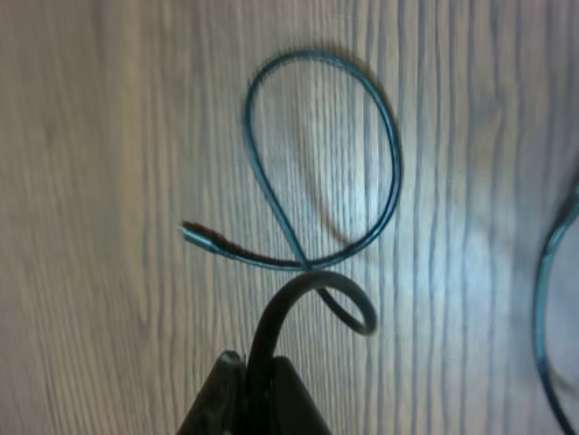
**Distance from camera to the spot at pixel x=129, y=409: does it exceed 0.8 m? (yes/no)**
No.

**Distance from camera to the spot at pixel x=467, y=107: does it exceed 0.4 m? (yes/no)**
No.

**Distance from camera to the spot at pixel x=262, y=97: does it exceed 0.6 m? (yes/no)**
No.

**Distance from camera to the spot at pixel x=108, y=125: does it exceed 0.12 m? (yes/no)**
Yes.

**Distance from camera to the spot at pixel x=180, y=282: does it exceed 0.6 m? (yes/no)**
No.

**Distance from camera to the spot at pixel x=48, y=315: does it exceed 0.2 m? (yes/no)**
Yes.

